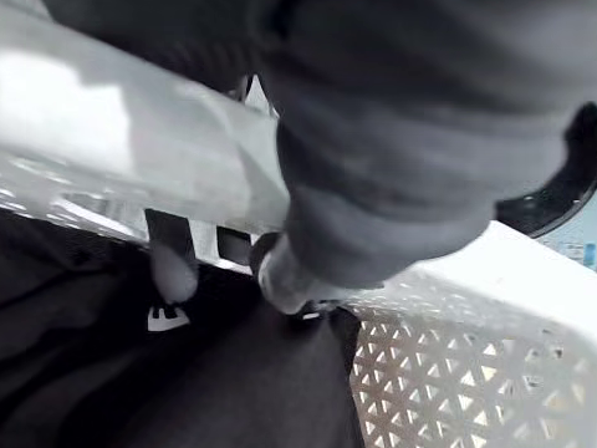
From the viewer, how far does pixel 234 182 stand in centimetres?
8.4

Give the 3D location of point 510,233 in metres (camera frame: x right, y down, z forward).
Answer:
(0.064, 0.003, 0.120)

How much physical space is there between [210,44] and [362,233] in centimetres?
4.0

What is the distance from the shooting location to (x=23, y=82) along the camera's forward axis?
6.2cm

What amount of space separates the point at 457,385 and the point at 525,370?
3.1 cm

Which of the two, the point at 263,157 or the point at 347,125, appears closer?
the point at 347,125

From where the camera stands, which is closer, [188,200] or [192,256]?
[188,200]

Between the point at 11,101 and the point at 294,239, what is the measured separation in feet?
0.174

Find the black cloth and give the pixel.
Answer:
[90, 416]

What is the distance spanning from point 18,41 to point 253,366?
107 millimetres

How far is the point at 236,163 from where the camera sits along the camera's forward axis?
0.278ft

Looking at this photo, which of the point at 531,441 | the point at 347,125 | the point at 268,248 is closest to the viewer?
the point at 347,125

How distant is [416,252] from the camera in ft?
0.207

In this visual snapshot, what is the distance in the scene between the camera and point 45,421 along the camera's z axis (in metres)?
0.111

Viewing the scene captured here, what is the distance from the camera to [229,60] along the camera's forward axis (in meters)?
0.066

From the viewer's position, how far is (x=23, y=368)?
0.123 meters

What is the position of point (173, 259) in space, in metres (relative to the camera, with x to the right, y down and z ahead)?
(-0.036, 0.010, 0.106)

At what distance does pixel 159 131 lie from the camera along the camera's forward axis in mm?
75
